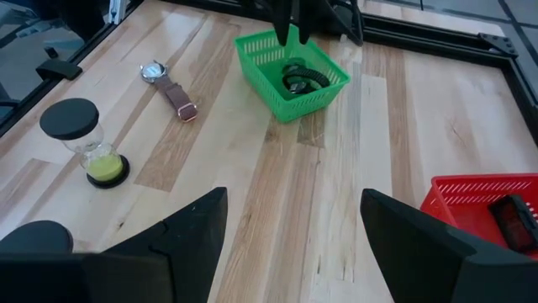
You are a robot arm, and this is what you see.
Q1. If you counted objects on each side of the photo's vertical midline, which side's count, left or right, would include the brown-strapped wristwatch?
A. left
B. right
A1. A. left

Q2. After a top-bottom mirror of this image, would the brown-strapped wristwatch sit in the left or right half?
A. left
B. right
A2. A. left

